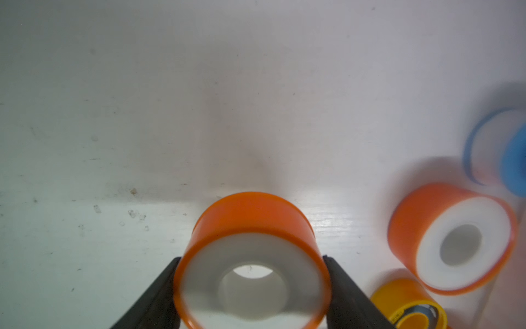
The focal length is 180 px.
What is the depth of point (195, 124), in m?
0.116
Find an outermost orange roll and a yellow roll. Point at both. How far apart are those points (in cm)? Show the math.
Outermost orange roll: pixel (437, 244), depth: about 12.3 cm
Yellow roll: pixel (402, 300), depth: about 14.2 cm
Offset in the image plane: about 4.9 cm
Depth offset = 14.2 - 12.3 = 1.9 cm
Straight-line distance = sqrt(offset in the image plane^2 + depth offset^2) = sqrt(4.9^2 + 1.9^2) = 5.3 cm
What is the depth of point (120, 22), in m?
0.101
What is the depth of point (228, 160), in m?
0.122
